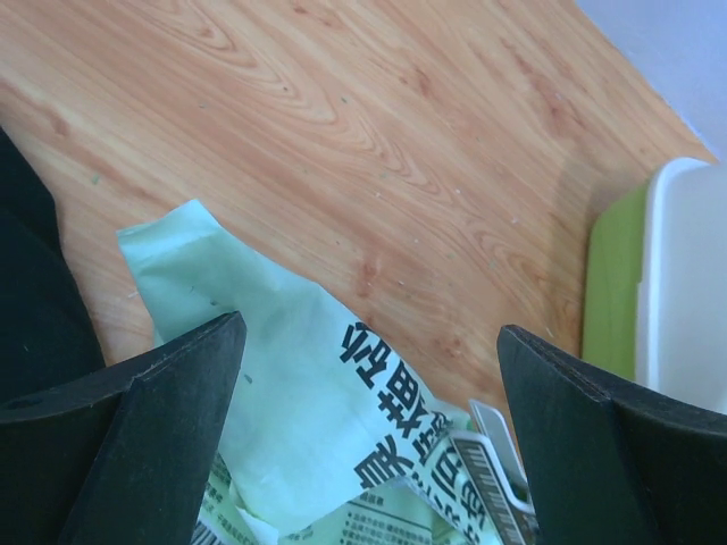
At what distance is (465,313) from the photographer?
0.361 meters

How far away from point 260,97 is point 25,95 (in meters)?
0.136

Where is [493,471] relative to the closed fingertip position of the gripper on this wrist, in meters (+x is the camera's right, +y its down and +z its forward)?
(0.062, 0.079, 0.071)

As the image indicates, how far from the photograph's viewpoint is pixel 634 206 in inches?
15.01

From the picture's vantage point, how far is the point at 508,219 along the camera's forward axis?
39.8 cm

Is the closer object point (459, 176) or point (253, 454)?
point (253, 454)

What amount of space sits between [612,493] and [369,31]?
1.235 ft

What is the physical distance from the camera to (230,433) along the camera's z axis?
0.178 meters

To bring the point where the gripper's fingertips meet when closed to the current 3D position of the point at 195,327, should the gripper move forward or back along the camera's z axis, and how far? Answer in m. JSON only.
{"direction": "back", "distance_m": 0.018}

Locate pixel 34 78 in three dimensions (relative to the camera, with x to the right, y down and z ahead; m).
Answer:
(-0.193, -0.114, 0.252)

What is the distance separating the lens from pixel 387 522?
0.748 feet

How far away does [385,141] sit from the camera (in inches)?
13.91

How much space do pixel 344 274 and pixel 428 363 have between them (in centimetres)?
9.5

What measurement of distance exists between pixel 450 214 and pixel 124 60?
10.02 inches

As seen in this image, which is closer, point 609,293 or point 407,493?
point 407,493

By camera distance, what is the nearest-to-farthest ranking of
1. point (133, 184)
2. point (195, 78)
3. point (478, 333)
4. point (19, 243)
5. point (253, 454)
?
1. point (253, 454)
2. point (19, 243)
3. point (133, 184)
4. point (195, 78)
5. point (478, 333)

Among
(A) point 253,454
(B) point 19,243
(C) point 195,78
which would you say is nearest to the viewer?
(A) point 253,454

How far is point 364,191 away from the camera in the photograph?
13.28 inches

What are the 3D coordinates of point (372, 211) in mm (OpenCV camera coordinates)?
(1, -49, 337)

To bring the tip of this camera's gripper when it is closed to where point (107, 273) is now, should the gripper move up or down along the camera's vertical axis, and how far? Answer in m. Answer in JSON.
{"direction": "up", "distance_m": 0.021}

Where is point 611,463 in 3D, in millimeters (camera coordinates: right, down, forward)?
(43, 34, 79)

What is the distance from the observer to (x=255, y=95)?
0.310 meters

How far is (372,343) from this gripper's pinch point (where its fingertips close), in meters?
0.045

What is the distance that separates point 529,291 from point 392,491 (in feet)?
0.772

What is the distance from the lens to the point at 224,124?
29.7 centimetres

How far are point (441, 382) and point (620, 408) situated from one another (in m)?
0.268

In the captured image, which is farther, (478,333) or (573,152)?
(573,152)
